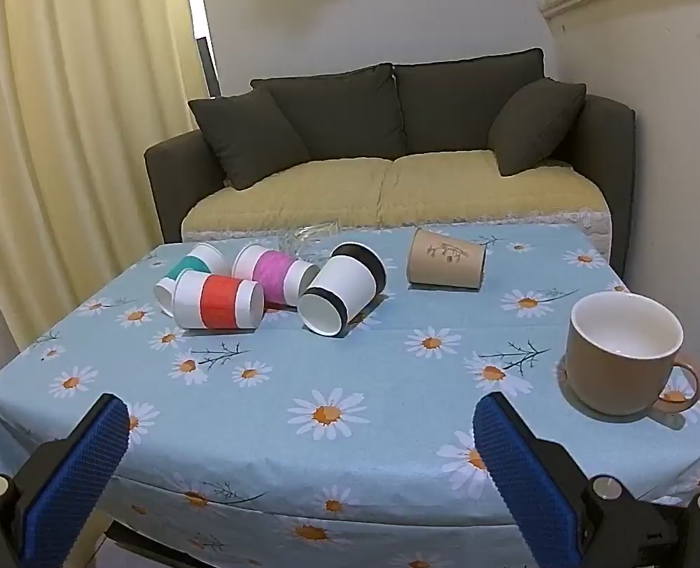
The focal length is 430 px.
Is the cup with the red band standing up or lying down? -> It is lying on its side.
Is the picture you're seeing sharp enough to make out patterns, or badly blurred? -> Sharp enough to see patterns
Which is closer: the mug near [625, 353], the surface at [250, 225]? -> mug near [625, 353]
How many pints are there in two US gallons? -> 16 pints
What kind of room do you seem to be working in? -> It looks like a living room.
